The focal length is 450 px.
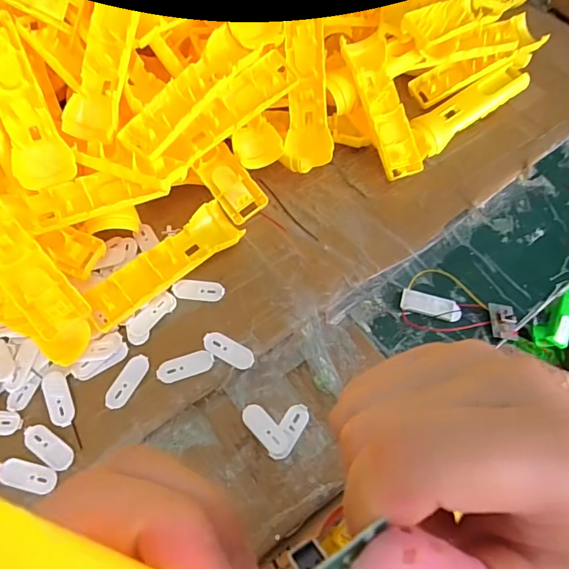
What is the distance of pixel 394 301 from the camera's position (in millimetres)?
455

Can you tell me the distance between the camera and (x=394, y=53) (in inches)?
20.69

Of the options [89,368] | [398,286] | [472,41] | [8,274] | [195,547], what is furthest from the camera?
[472,41]

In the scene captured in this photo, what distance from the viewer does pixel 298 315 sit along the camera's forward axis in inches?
17.10

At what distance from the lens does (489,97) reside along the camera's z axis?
1.792 feet

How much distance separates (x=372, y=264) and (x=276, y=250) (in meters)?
0.100

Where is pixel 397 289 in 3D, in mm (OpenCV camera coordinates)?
(115, 5, 460)

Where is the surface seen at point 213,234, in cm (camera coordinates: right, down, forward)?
(-7.2, -5.1, 45.9)

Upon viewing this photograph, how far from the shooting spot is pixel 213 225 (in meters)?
0.459

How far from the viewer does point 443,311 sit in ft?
1.461

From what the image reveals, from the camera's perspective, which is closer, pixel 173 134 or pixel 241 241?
pixel 173 134

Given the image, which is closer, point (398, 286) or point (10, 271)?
point (10, 271)

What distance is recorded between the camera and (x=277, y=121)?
0.541 m

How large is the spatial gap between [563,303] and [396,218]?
62.1 cm

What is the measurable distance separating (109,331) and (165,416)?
3.74 inches

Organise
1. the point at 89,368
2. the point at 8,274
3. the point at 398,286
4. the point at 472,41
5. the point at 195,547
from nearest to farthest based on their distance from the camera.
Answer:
the point at 195,547 < the point at 8,274 < the point at 89,368 < the point at 398,286 < the point at 472,41

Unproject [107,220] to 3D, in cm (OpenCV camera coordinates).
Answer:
(-17.5, -6.3, 44.7)

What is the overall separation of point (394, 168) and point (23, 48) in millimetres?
379

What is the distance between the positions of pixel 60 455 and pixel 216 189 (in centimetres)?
27.9

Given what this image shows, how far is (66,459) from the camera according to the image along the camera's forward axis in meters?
0.372

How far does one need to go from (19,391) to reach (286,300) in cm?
25.2

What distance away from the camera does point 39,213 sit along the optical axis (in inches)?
16.25

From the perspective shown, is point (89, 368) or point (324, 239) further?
point (324, 239)
